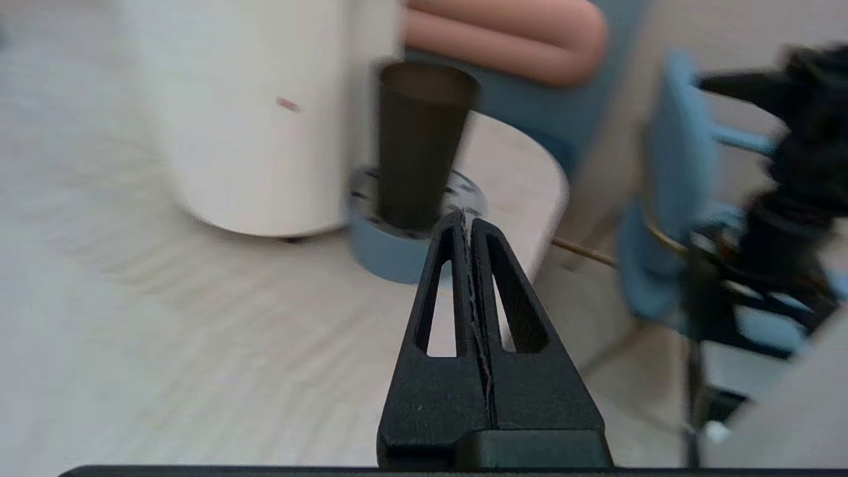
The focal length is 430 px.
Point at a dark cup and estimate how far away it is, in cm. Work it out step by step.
Position in the image: (411, 184)
Edge pixels: (426, 231), (429, 64)
Apparent size = √((429 − 426)² + (231 − 64)²) = 167 px
True size ≈ 13.0 cm
Distance = focal length × true size / apparent size = 430 × 13.0 / 167 = 33.5 cm
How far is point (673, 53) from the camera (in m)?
0.869
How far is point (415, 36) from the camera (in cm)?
122.0
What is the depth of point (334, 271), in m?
0.384
